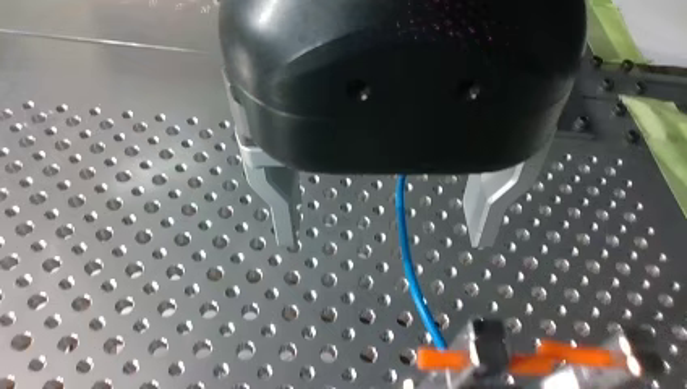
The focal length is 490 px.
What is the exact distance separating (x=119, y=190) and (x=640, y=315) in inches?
12.04

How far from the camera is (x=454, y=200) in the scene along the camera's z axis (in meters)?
0.31

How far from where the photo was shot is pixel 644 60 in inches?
17.42

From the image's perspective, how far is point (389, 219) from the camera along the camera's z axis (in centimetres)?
29.6

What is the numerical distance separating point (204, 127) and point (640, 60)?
15.09 inches

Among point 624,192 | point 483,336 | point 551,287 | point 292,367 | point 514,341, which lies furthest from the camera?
point 624,192

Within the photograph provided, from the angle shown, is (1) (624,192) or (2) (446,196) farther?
(1) (624,192)

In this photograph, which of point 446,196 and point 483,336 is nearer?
point 483,336

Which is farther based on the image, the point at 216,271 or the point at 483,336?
the point at 216,271

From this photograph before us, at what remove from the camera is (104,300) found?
242 millimetres

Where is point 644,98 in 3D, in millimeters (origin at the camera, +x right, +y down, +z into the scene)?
(244, -93, 409)

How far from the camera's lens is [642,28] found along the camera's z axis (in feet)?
1.57

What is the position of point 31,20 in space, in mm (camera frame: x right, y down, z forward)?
(-230, -137, 356)

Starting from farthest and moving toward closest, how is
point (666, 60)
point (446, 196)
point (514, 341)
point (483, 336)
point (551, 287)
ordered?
point (666, 60)
point (446, 196)
point (551, 287)
point (514, 341)
point (483, 336)

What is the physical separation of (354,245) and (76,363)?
0.15 meters

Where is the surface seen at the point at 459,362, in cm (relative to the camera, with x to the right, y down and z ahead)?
(1.8, 2.5, 8.0)

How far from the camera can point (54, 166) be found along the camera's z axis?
285 mm

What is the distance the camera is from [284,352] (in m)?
0.24

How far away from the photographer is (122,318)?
0.780 feet

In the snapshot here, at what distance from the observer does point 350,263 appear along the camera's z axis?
276mm

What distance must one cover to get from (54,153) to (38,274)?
0.267 ft

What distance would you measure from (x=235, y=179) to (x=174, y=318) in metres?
0.09

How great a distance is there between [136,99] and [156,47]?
0.06m
